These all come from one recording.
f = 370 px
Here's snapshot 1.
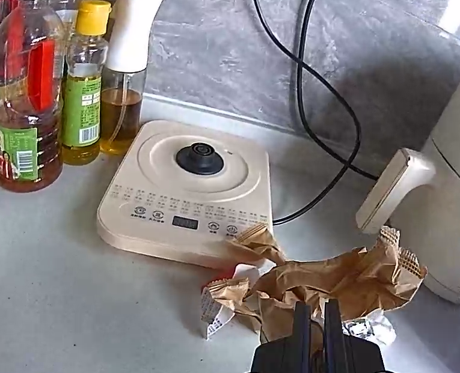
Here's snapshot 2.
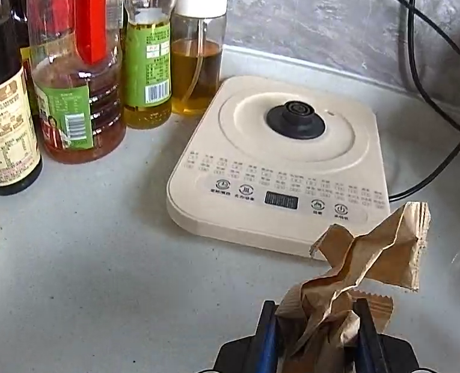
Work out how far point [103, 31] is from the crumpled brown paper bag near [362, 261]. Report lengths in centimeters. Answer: 24.9 cm
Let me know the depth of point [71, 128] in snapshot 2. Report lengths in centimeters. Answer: 29.2 cm
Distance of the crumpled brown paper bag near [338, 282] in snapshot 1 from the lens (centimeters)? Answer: 14.1 cm
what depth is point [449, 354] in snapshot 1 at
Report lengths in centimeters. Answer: 30.3 cm
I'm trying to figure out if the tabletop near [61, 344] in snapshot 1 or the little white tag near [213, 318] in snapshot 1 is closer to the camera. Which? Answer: The tabletop
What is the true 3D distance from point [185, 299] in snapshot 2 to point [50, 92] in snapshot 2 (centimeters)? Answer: 19.4 cm
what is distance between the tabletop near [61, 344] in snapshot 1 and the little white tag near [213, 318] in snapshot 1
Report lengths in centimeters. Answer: 12.5 cm
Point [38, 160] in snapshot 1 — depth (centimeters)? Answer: 35.1 cm
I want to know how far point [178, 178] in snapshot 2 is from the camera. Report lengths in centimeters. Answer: 27.6 cm
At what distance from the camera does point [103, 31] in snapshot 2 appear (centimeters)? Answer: 25.7 cm
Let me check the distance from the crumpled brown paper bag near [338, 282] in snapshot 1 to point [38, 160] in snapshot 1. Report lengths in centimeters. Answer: 33.0 cm
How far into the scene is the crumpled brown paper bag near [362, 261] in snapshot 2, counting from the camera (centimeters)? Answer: 11.3 cm
